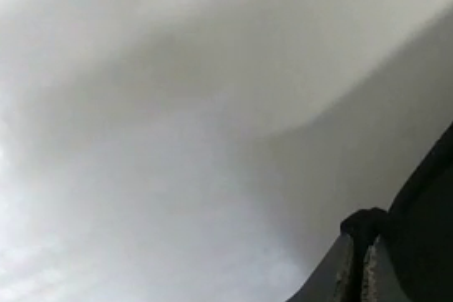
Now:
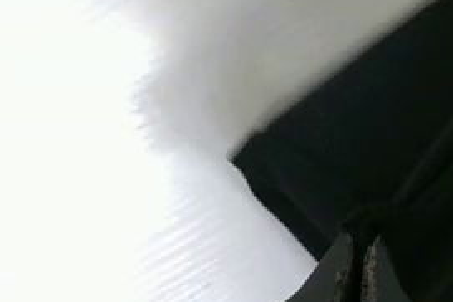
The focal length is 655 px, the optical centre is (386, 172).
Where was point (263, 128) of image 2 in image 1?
hidden
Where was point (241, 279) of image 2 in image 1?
out of view
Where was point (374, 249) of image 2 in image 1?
on the gripper
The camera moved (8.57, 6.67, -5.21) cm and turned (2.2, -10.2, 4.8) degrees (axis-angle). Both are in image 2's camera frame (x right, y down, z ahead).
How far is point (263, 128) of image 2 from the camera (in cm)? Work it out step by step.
Match in image 1: hidden, so can't triangulate
Depth by eye ≈ 27.7 cm
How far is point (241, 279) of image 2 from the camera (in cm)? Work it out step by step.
Match in image 1: out of view, so can't triangulate
Depth by eye ≈ 28.7 cm
